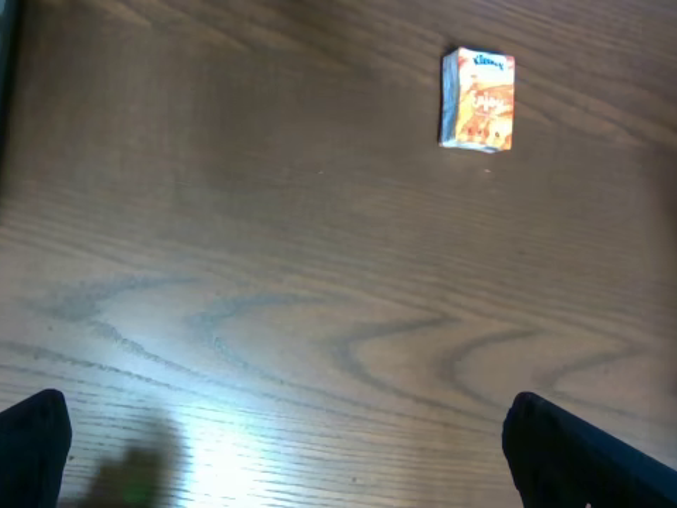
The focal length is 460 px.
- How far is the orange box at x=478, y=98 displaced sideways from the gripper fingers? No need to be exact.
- Compared with the fingertips, the orange box at x=478, y=98 sits off to the side by 15 centimeters right.
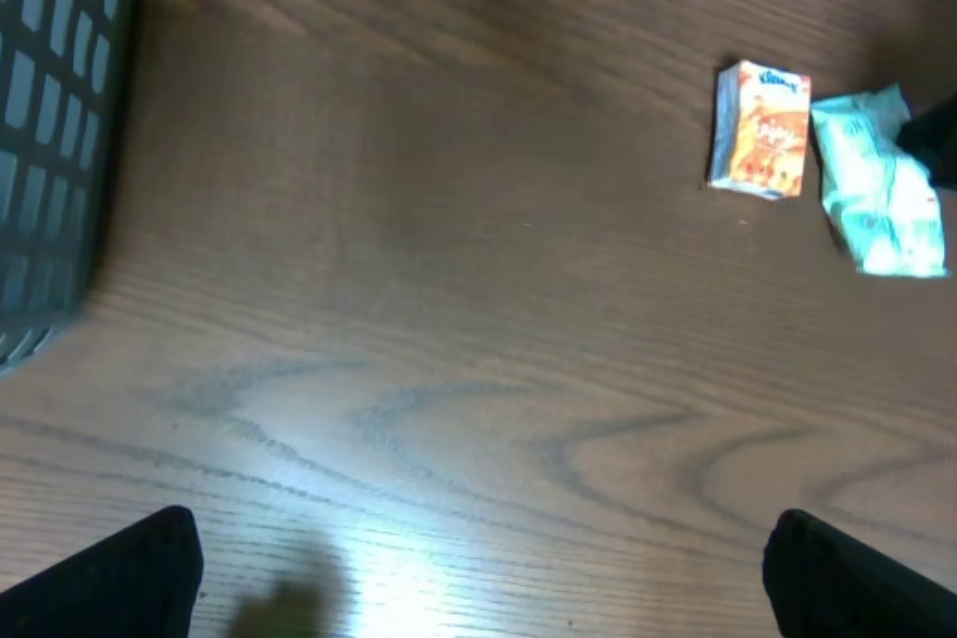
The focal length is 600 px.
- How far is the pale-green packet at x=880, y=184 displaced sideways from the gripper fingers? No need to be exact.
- Compared with the fingertips, the pale-green packet at x=880, y=184 sits off to the side by 25 centimeters right.
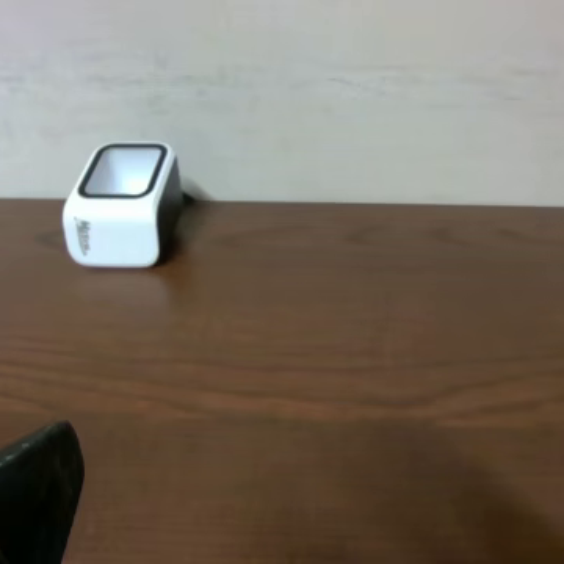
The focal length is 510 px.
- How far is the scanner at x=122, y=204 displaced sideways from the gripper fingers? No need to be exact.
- Compared with the fingertips, the scanner at x=122, y=204 sits off to the side by 18 centimeters left.
